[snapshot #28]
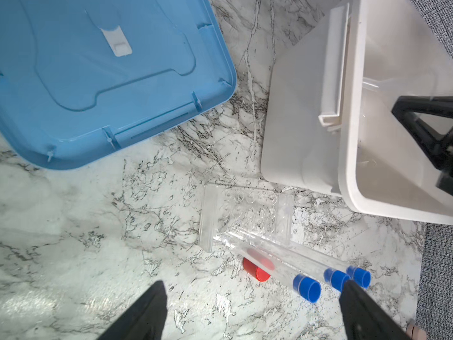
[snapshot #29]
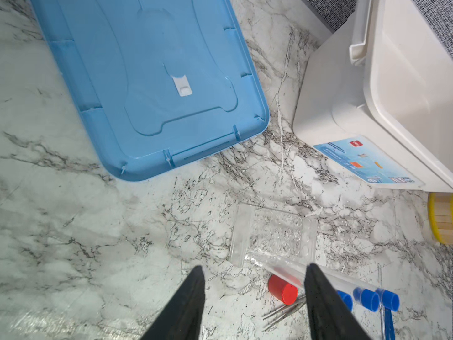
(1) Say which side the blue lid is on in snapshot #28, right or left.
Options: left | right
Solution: right
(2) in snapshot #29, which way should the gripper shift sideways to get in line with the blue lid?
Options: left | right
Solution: left
